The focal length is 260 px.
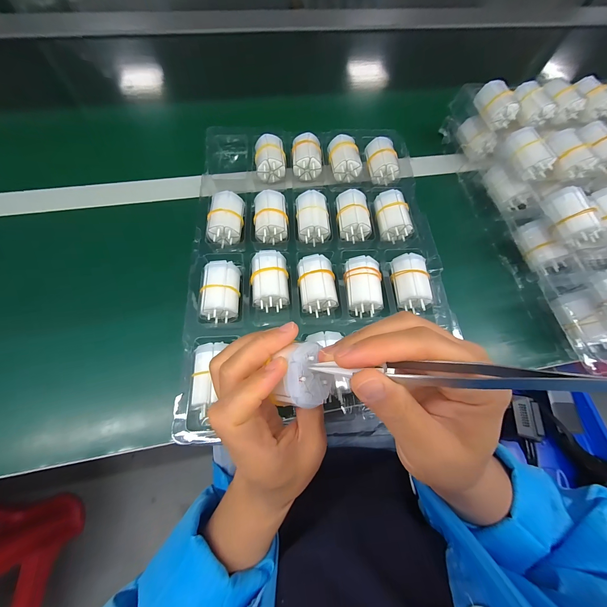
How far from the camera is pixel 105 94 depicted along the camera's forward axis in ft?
3.411

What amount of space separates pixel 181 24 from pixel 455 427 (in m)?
1.715

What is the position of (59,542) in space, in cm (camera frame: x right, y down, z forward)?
(-57.8, 56.7, 62.1)

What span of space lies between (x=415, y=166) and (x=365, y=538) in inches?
19.00

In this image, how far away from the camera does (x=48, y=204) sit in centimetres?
52.2

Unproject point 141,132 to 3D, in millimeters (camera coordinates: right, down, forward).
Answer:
(-745, -784, 1201)

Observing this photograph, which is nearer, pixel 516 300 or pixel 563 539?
pixel 563 539

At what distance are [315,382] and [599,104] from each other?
57.0cm

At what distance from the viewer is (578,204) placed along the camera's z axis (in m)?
0.286

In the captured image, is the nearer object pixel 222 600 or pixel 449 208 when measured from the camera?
pixel 222 600

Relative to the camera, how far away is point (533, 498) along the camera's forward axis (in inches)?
7.62

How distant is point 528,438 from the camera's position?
461 millimetres

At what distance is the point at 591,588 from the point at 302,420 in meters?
0.197

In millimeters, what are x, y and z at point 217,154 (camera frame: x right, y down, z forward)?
(-121, -209, 369)

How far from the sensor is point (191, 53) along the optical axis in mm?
1247

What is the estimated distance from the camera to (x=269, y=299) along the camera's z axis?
0.273 meters

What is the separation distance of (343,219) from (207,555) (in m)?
0.335

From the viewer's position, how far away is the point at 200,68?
127.5 centimetres

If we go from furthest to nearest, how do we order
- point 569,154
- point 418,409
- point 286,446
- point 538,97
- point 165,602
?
point 538,97 → point 569,154 → point 165,602 → point 286,446 → point 418,409

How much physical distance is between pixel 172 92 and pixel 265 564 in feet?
6.044

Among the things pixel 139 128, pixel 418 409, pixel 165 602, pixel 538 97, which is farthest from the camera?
pixel 139 128

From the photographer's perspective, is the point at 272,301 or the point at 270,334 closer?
the point at 270,334

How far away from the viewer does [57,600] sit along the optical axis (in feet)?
2.002
